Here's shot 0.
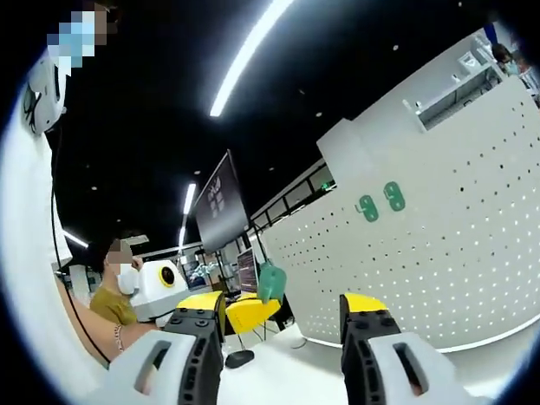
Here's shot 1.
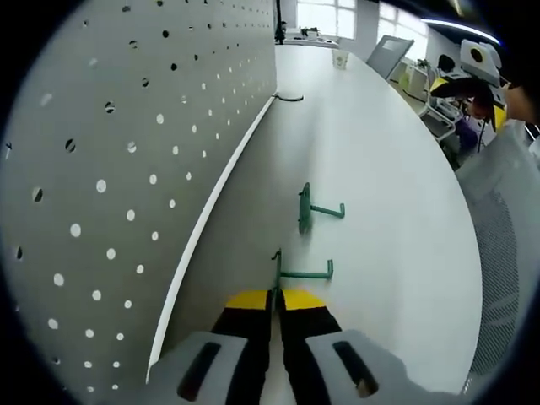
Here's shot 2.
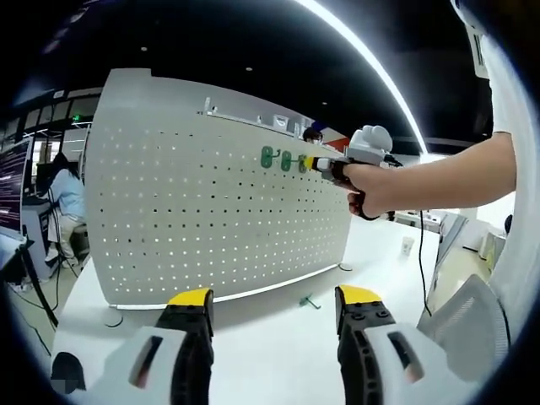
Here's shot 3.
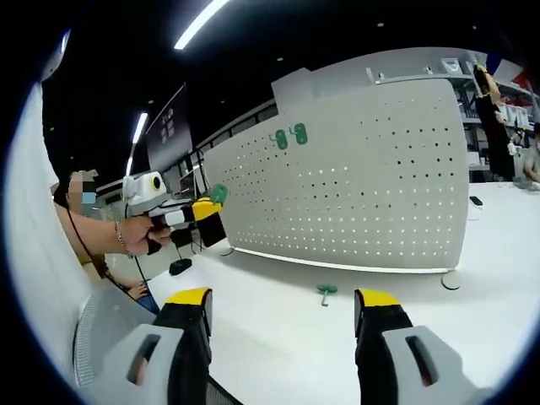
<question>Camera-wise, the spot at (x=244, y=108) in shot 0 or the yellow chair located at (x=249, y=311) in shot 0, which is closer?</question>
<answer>The yellow chair located at (x=249, y=311) in shot 0.</answer>
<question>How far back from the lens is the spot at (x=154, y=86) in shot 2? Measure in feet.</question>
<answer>Approx. 6.0 feet.</answer>
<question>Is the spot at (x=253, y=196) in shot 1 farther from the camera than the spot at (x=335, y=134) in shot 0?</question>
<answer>No.</answer>
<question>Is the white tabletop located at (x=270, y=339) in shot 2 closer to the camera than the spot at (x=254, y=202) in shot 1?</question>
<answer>No.</answer>
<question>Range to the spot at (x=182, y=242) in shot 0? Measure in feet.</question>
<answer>Approx. 17.2 feet.</answer>
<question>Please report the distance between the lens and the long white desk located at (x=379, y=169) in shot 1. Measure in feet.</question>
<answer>Approx. 0.6 feet.</answer>
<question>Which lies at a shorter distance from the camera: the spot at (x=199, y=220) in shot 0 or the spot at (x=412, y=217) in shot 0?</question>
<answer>The spot at (x=412, y=217) in shot 0.</answer>
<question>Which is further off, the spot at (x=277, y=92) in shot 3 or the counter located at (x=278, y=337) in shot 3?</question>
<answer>The spot at (x=277, y=92) in shot 3.</answer>
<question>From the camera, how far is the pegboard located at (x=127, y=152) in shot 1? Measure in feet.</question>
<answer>Approx. 0.2 feet.</answer>
